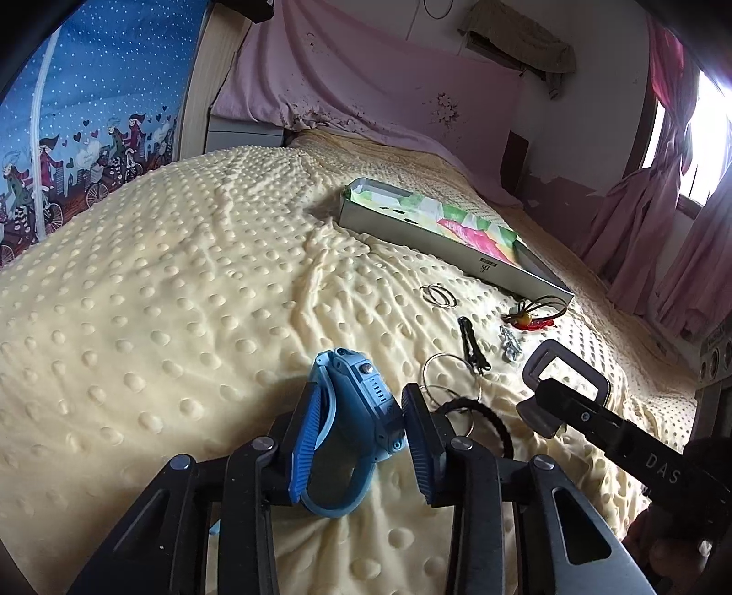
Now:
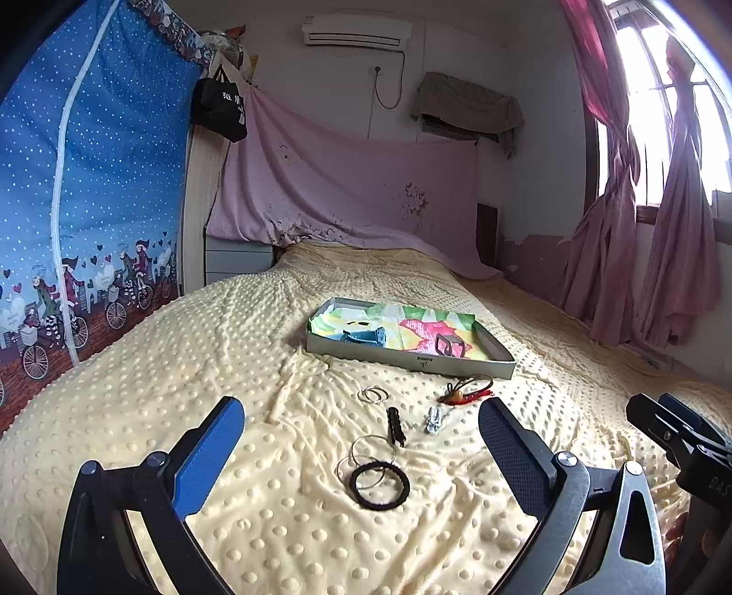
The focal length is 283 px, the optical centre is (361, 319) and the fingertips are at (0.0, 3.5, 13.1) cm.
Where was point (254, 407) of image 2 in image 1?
[268, 294]
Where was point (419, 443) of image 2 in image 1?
[501, 374]
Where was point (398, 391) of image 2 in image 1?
[464, 297]
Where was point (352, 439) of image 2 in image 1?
[423, 358]
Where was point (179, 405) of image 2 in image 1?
[146, 288]
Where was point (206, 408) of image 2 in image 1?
[192, 293]
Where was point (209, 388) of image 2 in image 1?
[198, 261]
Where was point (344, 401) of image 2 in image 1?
[406, 297]
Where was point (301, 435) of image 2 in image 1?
[349, 345]
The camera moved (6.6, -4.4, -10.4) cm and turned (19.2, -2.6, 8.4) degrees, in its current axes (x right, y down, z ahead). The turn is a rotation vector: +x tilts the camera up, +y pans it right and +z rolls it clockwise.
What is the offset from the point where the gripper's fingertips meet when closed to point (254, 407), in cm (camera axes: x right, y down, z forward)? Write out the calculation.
Match in image 1: (268, 294)
Lens distortion: too large to triangulate
Depth by eye: about 28.3 cm
Right of the camera: about -11.7 cm
Down from the camera: about 9.7 cm
From the fingertips = (right, down, depth) - fingertips = (-11.7, 9.7, 28.3) - (0.0, 3.5, 13.1) = (-11.7, 6.2, 15.2) cm
Is that point where the fingertips would close? no
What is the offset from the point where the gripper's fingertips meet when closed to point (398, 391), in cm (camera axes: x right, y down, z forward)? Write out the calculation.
Match in image 1: (464, 297)
Lens distortion: small
Corrected for the turn = (464, 297) rotated by (-19.2, 2.6, -8.4) degrees = (484, 377)
Parallax in x = 484 - 398 = 86 px
Pixels from centre = 484 - 361 = 123 px
Depth = (focal length * move right - pixels from centre * move ahead) / parallax = (283 * 6.6 - 123 * (-10.4)) / 86 = (1867.8 - (-1279.2)) / 86 = 3147 / 86 = 36.6 cm
Right of the camera: about 5.0 cm
Down from the camera: about 9.6 cm
From the fingertips = (right, down, depth) - fingertips = (5.0, 9.6, 36.6) - (0.0, 3.5, 13.1) = (5.0, 6.1, 23.5) cm
Is that point where the fingertips would close? no
